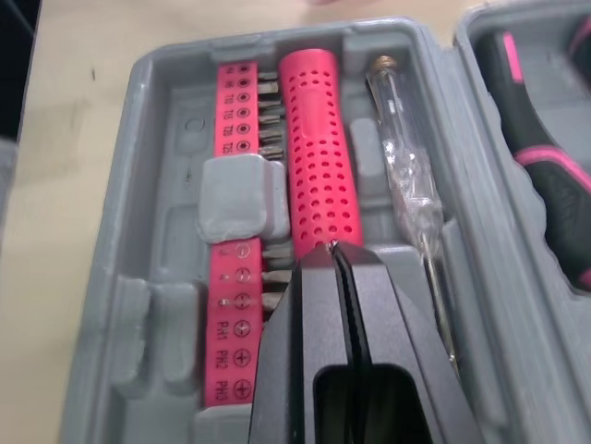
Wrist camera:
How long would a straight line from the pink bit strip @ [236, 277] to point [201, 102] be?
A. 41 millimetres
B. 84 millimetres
B
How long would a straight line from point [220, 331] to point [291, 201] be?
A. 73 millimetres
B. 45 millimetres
B
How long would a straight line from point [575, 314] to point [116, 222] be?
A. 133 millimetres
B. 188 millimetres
A
